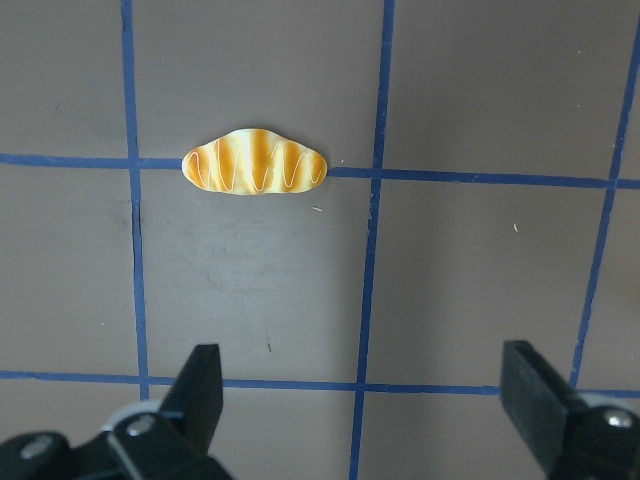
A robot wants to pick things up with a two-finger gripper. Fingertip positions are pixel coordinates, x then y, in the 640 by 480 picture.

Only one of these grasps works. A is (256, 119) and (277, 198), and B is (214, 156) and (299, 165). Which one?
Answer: A

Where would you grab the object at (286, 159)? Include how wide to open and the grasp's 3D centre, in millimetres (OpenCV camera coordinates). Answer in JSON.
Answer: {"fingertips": [[255, 117], [259, 202]], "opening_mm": 79, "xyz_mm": [-67, -73, 441]}

